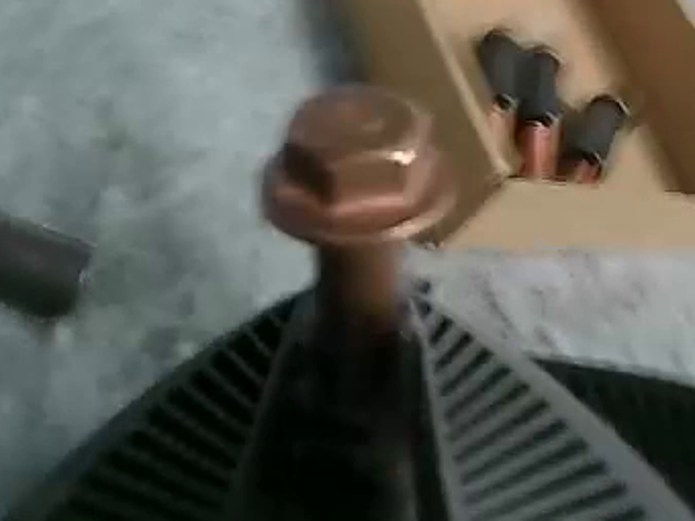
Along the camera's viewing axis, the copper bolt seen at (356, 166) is 10.3 centimetres out.
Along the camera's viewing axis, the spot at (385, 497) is 12.3 centimetres out.
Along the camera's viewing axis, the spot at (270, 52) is 30.1 centimetres out.
